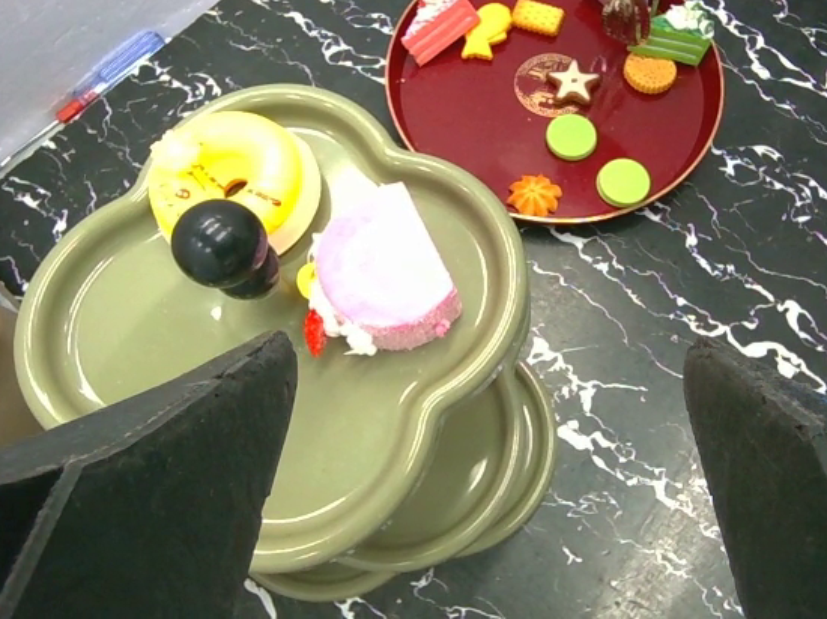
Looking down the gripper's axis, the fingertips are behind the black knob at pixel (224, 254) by 5.0 cm.
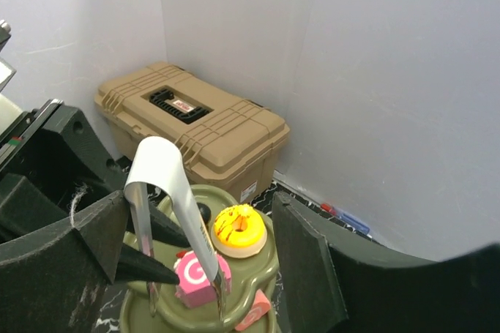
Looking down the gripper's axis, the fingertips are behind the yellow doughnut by 9.4 cm.
